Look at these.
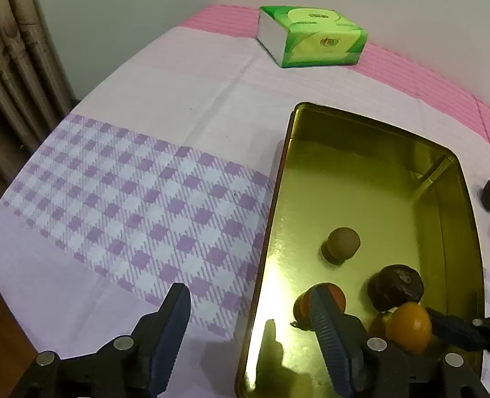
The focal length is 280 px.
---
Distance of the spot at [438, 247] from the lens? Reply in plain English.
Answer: Seen from the camera, the spot at [438, 247] lies at a depth of 21.4 cm.
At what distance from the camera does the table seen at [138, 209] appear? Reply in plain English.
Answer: The table seen at [138, 209] is at a depth of 21.9 cm.
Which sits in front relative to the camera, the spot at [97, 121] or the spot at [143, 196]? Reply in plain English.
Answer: For the spot at [97, 121] versus the spot at [143, 196], closer to the camera is the spot at [143, 196].
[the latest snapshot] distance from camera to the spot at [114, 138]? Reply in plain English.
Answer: The spot at [114, 138] has a depth from the camera of 25.9 cm.
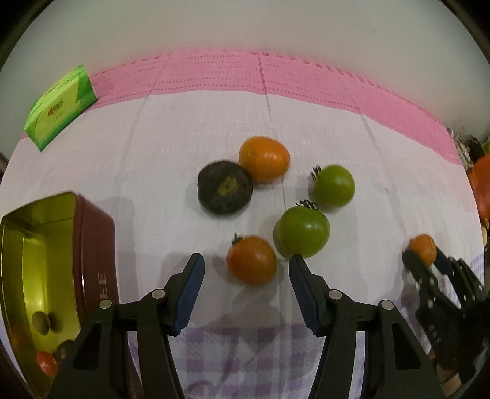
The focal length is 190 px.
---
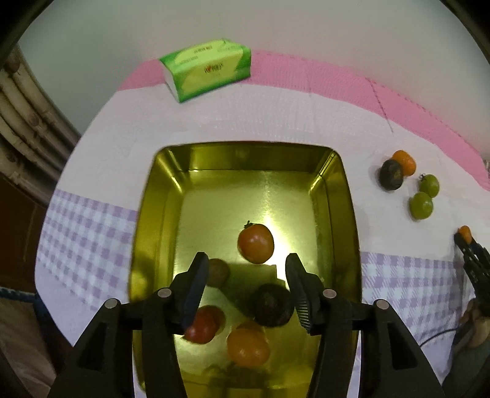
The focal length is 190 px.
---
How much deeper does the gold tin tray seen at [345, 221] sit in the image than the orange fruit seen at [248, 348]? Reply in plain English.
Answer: The gold tin tray seen at [345, 221] sits deeper in the scene than the orange fruit seen at [248, 348], by 2.7 cm.
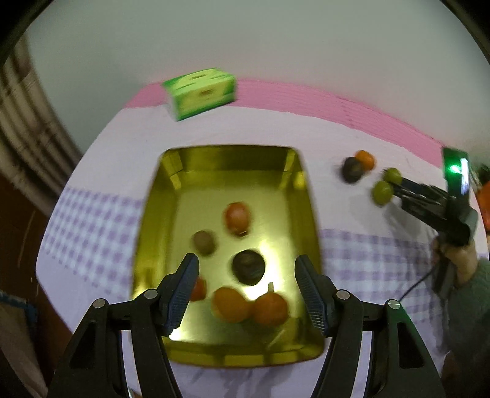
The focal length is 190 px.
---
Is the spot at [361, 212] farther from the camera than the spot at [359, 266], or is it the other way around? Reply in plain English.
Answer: In terms of distance to the camera, between the spot at [361, 212] and the spot at [359, 266] the larger belongs to the spot at [361, 212].
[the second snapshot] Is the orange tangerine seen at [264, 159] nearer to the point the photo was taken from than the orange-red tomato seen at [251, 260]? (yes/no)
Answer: No
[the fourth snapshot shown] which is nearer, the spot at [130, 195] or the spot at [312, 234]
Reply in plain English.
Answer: Of the spot at [312, 234] and the spot at [130, 195], the one nearer the lens is the spot at [312, 234].
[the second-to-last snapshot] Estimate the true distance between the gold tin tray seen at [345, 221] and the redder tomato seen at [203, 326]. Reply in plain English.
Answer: From the gold tin tray seen at [345, 221] to the redder tomato seen at [203, 326] it is 14.6 cm.
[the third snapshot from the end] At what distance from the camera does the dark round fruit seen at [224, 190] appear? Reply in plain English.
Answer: The distance from the camera to the dark round fruit seen at [224, 190] is 12.6 cm.
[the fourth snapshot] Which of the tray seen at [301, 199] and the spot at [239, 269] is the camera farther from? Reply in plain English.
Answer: In terms of distance to the camera, between the tray seen at [301, 199] and the spot at [239, 269] the larger belongs to the tray seen at [301, 199].
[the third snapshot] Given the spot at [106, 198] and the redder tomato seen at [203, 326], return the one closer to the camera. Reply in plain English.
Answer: Depth-wise, of the spot at [106, 198] and the redder tomato seen at [203, 326], the nearer is the redder tomato seen at [203, 326].
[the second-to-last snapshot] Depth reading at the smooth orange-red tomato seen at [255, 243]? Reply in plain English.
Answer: Relative to the camera, the smooth orange-red tomato seen at [255, 243] sits at a depth of 14.7 cm.
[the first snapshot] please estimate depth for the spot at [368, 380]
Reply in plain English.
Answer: The distance between the lens and the spot at [368, 380] is 6.1 cm.
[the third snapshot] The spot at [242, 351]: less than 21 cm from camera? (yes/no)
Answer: Yes
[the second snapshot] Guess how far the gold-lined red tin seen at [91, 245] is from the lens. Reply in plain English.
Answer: The camera sees the gold-lined red tin seen at [91, 245] at a depth of 9.4 cm.
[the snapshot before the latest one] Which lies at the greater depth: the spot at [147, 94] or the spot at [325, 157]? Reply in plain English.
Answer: Between the spot at [147, 94] and the spot at [325, 157], the one lying at greater depth is the spot at [147, 94].
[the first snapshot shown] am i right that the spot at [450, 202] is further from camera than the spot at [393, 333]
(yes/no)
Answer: Yes
